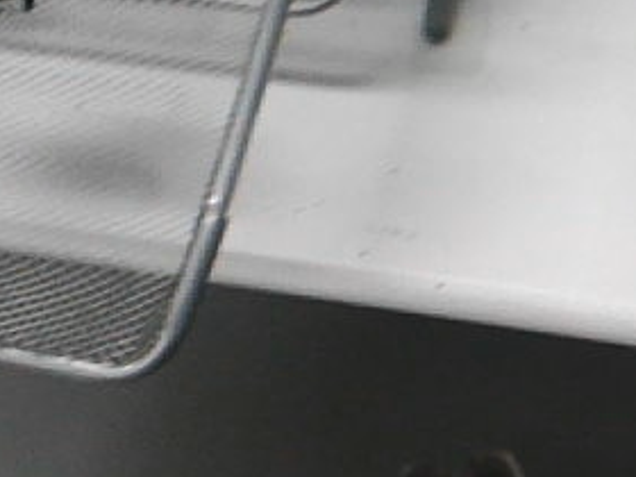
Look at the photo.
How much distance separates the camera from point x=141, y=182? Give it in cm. 45.4
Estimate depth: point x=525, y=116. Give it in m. 0.430
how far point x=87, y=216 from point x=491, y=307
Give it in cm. 16.4
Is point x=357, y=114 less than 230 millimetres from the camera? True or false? False.
